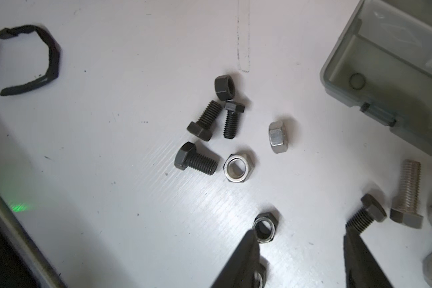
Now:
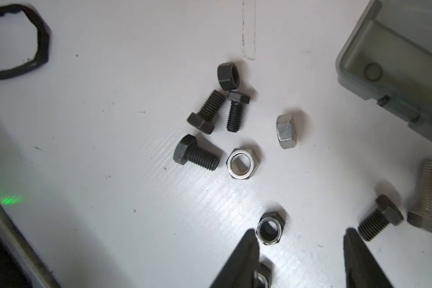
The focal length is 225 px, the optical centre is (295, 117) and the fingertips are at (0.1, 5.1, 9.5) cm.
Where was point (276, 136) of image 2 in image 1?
[268, 141]
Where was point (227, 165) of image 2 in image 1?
[224, 169]
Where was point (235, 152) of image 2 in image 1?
[231, 157]
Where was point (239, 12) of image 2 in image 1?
[234, 29]
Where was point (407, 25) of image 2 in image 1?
[385, 39]
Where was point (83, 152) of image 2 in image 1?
[90, 160]
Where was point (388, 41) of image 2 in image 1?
[371, 53]
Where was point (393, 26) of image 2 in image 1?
[374, 40]
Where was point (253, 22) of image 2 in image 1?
[248, 37]
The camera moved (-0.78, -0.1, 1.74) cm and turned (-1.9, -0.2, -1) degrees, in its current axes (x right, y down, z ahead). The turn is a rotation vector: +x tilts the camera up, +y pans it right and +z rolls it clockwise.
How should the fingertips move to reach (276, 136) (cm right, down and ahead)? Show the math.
Same point in image 1: (268, 141)
Lens distortion: small
Corrected for the turn = (268, 141) rotated by (1.9, 0.2, 1) degrees = (269, 133)
Parallax in x = 269 - 276 = -7 px, too small to triangulate
Depth by eye ~ 20.4 cm
Right of the camera = (x - centre x) * depth / focal length = (276 - 295) * 20.4 / 225 = -1.7 cm
Down from the camera = (y - centre y) * depth / focal length = (136 - 117) * 20.4 / 225 = 1.7 cm
Offset = (right, down, depth) - fingertips = (-1.7, 1.7, 20.4) - (0.1, 5.1, 9.5) = (-1.8, -3.4, 10.9) cm
Between the fingers? no
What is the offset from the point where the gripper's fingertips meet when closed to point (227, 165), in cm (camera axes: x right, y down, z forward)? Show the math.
Same point in image 1: (224, 169)
Lens distortion: small
Corrected for the turn = (224, 169) rotated by (1.9, 0.2, 1) degrees = (225, 160)
Parallax in y = 160 - 165 = -5 px, too small to triangulate
Depth by eye ~ 19.1 cm
Right of the camera ~ -5.8 cm
Down from the camera ~ 3.8 cm
Offset = (right, down, depth) - fingertips = (-5.8, 3.8, 19.1) - (0.1, 5.1, 9.5) = (-5.9, -1.3, 9.6) cm
Between the fingers? no
